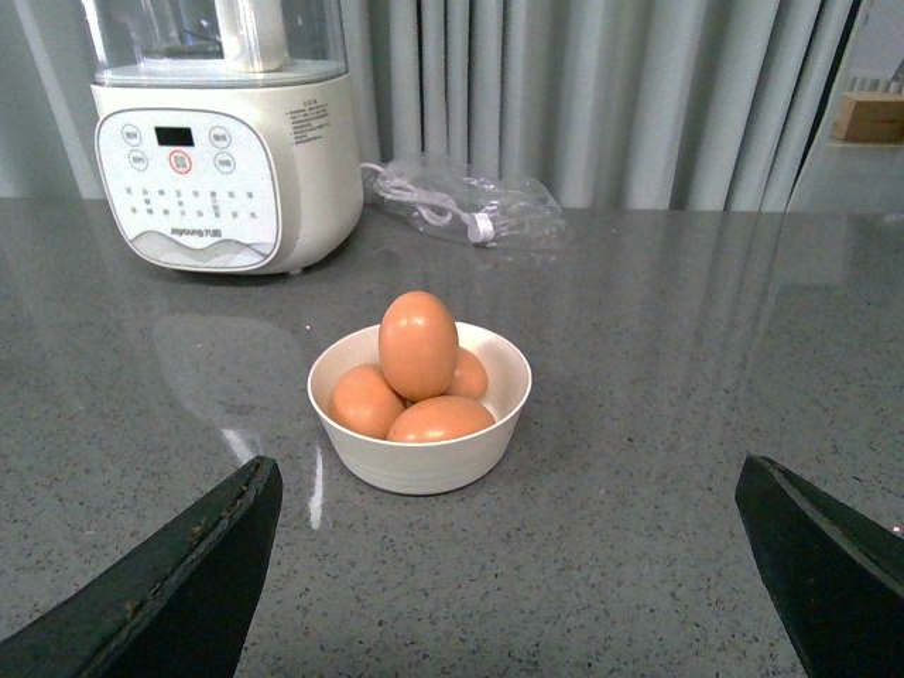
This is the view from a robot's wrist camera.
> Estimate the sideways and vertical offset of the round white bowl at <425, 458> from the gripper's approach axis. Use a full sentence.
Aligning the claw with the round white bowl at <425, 458> in the gripper's own frame takes 2.1 centimetres to the left and 10.7 centimetres down.
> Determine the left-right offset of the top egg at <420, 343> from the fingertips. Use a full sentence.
The left/right displacement of the top egg at <420, 343> relative to the tool tip is 2.5 centimetres to the left.
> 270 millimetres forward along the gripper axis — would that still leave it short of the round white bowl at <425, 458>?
No.
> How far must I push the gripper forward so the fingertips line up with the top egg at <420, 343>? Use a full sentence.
Looking down the gripper's axis, the fingertips are behind the top egg at <420, 343> by 17.1 centimetres.
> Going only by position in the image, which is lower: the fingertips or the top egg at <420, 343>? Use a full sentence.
The fingertips are lower in the image.
